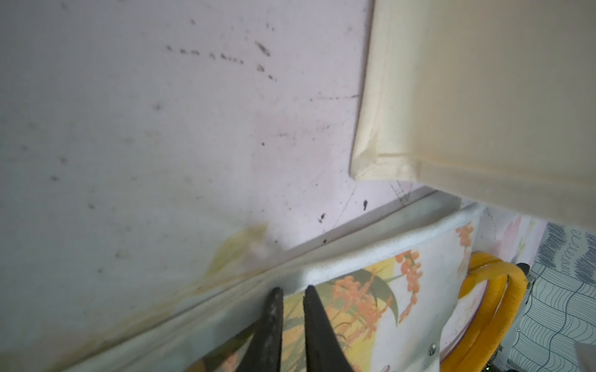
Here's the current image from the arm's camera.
What depth does the camera see the point at [94, 255] at?
6.2 cm.
What depth does the camera see the point at [299, 195] at?
9.2 cm.
What depth does the camera see the point at [309, 339] at?
7.5 cm.
What depth does the camera see the point at [320, 196] at?
9.9 cm.
What depth does the camera see the point at [460, 104] at?
7.3 cm.
What depth does the camera see the point at [264, 199] at?
8.5 cm.
Find out if the point at [149, 327] is farther than 17 cm from the camera
No.
How far would I have to move to get from the point at [460, 104] to the point at [309, 339] in a straight line?
9.4 cm.
